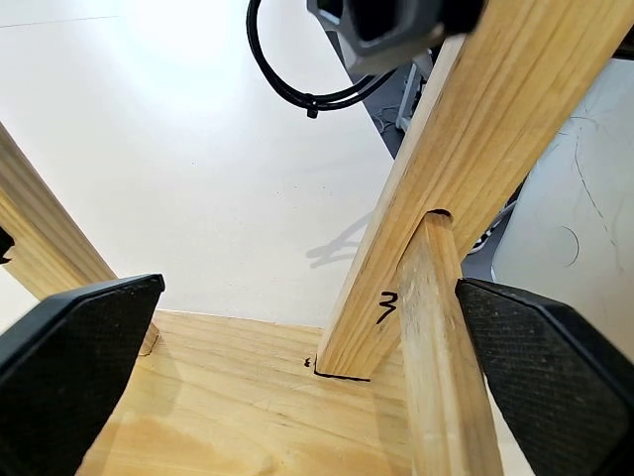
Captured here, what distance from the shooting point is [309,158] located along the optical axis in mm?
320

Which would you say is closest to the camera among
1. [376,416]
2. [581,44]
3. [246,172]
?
[581,44]

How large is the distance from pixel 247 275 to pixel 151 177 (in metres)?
0.148

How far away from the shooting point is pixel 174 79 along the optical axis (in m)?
0.381

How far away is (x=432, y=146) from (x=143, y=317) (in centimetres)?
9.9

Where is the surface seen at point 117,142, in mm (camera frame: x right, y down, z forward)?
(-208, -123, 315)

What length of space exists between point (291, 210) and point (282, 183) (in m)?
0.036

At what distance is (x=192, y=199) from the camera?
278mm

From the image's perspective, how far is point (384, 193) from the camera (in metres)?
0.106

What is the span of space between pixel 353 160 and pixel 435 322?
0.264 metres

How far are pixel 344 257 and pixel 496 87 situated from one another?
0.180 m

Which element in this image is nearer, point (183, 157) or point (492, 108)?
point (492, 108)

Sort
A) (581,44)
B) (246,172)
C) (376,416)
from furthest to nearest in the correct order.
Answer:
(246,172) > (376,416) > (581,44)

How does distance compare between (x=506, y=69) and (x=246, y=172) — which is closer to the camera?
(x=506, y=69)

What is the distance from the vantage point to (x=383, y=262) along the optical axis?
4.50 inches

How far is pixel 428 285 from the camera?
0.309 ft

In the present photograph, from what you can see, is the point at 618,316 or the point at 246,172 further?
the point at 246,172

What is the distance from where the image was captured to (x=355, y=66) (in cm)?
7.9

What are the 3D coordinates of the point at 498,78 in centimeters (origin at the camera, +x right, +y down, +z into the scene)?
(4.9, -4.9, 8.2)

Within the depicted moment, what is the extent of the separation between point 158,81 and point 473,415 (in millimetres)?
463

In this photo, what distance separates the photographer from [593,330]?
0.061 meters

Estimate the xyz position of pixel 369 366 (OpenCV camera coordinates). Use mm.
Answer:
(28, 57, 159)

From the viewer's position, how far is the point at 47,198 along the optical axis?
105 millimetres
